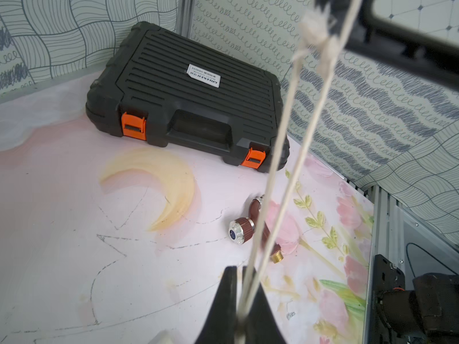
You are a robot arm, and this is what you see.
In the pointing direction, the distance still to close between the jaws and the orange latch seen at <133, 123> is 25.8 centimetres.
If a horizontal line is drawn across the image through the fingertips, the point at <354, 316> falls below it.
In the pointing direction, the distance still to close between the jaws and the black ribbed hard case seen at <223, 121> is 31.5 centimetres.
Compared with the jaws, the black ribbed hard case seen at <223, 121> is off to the left.
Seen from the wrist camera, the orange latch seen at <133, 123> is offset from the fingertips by 17.8 centimetres left.
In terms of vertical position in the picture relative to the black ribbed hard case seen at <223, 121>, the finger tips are further down.
